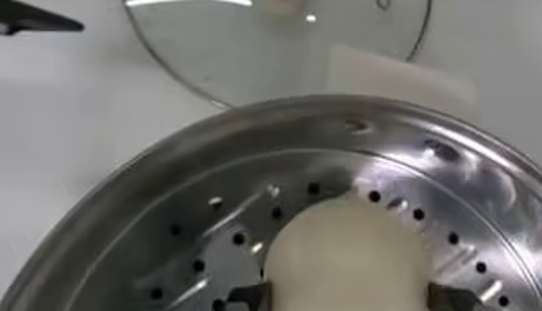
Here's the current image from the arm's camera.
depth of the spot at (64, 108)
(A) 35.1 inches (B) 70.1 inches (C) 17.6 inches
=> C
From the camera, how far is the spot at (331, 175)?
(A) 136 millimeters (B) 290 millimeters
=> B
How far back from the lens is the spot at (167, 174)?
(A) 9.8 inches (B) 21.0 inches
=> A
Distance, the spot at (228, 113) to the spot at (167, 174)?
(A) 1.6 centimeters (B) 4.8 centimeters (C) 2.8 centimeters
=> B
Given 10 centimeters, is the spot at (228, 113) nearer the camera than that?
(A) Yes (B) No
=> B
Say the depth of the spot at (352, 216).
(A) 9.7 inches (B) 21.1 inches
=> A
